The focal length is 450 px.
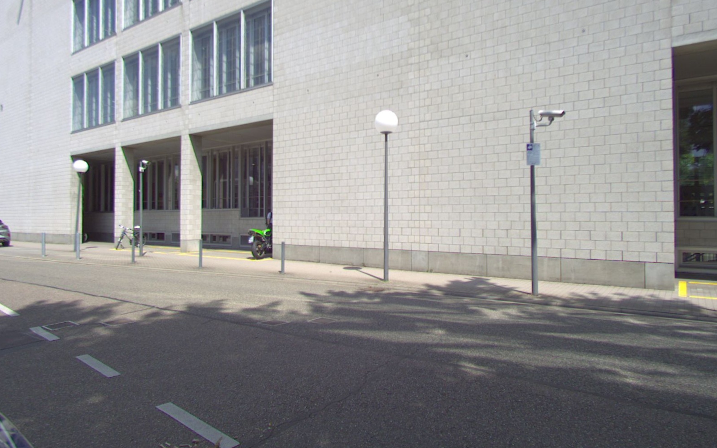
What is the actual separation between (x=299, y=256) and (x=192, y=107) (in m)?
7.99

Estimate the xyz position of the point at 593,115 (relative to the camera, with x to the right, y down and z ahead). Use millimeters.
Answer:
(5070, -2273, 9606)

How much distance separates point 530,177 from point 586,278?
2452 mm

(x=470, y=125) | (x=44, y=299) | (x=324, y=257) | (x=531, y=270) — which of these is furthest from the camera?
(x=324, y=257)

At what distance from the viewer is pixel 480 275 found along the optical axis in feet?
35.3

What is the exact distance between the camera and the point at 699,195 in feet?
36.1

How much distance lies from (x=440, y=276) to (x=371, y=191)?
361 centimetres

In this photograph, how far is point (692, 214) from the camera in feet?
35.0

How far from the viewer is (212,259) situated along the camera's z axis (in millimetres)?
14787

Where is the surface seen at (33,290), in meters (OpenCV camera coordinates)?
(-6.40, 1.26, 8.94)

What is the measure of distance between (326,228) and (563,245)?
6.82 m

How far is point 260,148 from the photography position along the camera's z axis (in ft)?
77.7

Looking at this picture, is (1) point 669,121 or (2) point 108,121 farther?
(2) point 108,121

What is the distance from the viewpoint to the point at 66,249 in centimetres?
2077

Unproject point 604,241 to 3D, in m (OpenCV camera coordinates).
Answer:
(5.21, 0.35, 9.55)

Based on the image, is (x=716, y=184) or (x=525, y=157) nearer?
(x=525, y=157)

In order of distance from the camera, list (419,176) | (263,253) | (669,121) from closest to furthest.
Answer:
(669,121)
(419,176)
(263,253)

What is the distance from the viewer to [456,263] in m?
11.5

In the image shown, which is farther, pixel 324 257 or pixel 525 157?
pixel 324 257

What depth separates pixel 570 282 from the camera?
950cm

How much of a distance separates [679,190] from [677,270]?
1.54m

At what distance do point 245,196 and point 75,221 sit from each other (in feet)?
35.7

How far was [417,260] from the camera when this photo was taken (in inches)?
477
